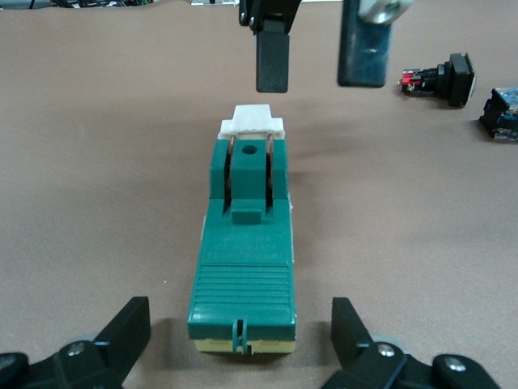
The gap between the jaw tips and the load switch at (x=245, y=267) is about 40 millimetres.
